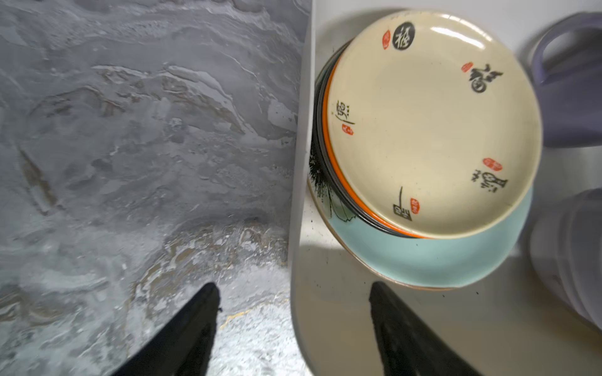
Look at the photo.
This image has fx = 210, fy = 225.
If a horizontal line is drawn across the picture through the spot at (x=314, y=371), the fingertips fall above it.
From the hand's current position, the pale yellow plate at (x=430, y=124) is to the right.
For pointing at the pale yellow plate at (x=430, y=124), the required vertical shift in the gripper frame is up.
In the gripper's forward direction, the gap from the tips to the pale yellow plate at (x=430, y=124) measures 3.8 inches.
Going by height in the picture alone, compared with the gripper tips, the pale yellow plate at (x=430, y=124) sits higher.
